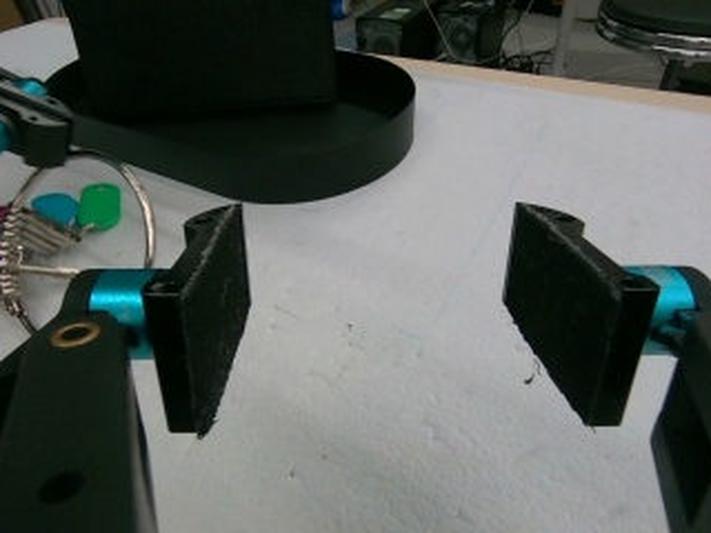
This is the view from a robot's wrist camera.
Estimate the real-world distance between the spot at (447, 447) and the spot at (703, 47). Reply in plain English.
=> They're about 92.0 cm apart.
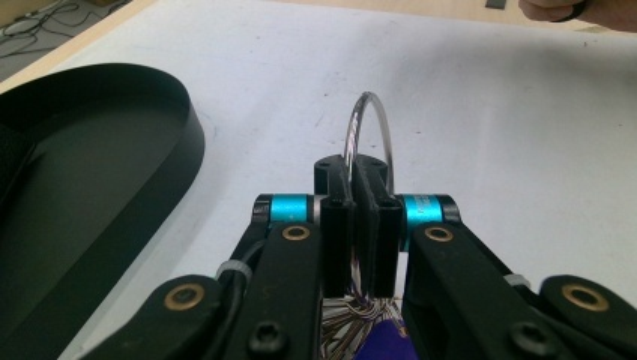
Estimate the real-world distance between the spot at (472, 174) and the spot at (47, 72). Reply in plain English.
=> They're about 37.7 cm apart.
